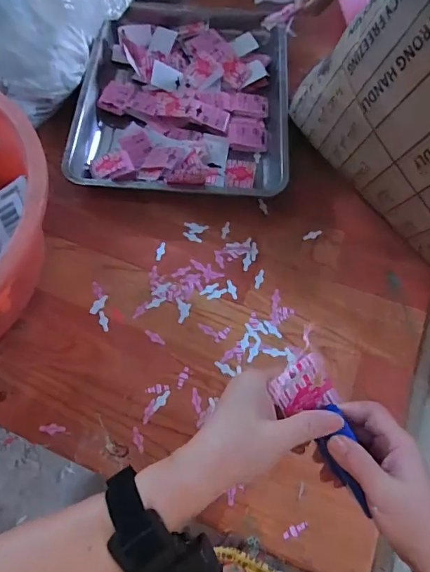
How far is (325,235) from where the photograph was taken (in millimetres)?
685

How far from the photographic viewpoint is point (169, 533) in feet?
0.998

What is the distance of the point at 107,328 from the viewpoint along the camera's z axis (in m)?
0.602

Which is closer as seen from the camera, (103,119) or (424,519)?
(424,519)

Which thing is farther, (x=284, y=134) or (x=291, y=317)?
(x=284, y=134)

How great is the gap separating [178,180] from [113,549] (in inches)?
18.99

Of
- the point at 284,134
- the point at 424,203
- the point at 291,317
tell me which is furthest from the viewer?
the point at 284,134

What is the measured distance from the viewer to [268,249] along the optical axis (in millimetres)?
673

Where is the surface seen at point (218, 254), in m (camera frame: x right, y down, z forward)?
(0.006, -0.047, 0.661)

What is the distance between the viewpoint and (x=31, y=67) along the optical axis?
0.701 metres

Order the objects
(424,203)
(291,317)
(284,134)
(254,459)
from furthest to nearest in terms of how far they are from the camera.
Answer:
(284,134), (291,317), (424,203), (254,459)

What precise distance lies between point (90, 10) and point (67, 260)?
424mm

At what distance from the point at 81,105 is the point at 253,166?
0.295 meters

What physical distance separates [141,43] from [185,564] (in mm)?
830

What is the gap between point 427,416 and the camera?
565mm

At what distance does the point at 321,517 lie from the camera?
1.651 feet

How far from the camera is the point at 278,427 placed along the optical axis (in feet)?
1.077

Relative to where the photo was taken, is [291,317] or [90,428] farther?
[291,317]

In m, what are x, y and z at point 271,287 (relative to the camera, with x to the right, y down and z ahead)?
(0.081, 0.002, 0.643)

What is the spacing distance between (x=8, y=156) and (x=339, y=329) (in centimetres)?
52.9

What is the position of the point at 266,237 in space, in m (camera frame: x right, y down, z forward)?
(0.079, -0.074, 0.683)

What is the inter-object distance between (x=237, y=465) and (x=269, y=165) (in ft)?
1.720

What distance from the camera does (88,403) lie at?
21.81 inches
